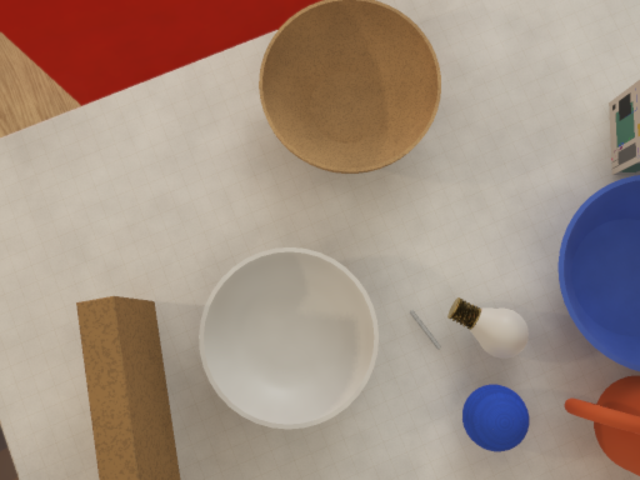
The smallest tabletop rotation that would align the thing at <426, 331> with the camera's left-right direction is 53°.
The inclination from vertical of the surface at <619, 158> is 0°.
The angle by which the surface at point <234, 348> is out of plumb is 52°.
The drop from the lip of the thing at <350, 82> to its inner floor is 5 cm.
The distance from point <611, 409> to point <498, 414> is 7 cm.
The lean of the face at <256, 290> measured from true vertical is 53°.
